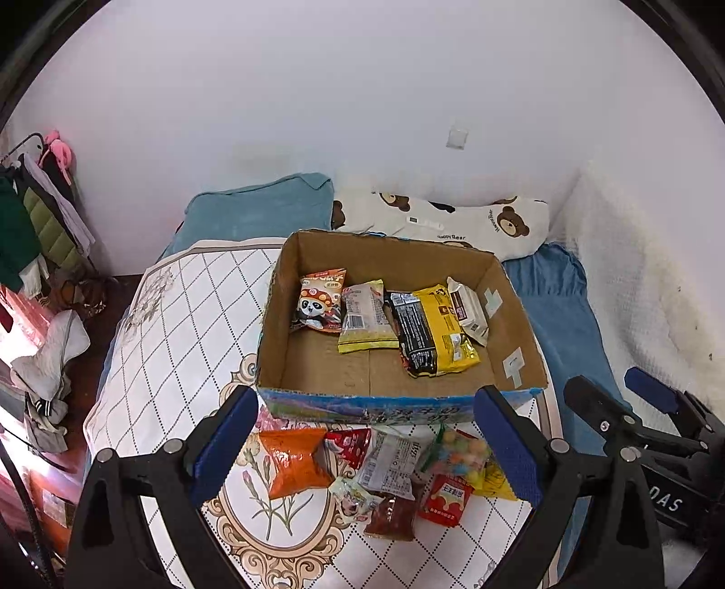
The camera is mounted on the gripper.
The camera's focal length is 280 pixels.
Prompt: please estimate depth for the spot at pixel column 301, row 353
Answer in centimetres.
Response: 37.7 cm from the camera.

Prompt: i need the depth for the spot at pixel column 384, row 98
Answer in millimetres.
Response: 851 mm.

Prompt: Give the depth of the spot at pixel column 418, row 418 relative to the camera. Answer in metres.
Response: Close to 0.313 m.

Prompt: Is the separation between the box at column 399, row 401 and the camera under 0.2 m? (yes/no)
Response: no

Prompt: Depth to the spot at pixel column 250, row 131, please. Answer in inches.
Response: Its depth is about 36.2 in.

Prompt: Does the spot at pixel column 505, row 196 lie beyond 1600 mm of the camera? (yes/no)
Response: no

